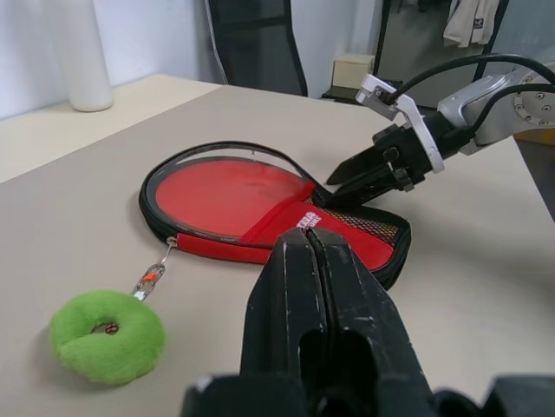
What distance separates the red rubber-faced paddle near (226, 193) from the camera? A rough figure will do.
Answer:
Roughly 37 centimeters
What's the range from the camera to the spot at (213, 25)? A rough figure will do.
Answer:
Roughly 94 centimeters
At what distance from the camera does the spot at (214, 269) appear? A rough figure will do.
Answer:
Roughly 29 centimeters
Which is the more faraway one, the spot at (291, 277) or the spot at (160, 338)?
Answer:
The spot at (160, 338)
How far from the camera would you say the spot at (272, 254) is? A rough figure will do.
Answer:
Roughly 8 centimeters
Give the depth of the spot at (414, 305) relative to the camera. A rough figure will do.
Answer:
Roughly 26 centimeters
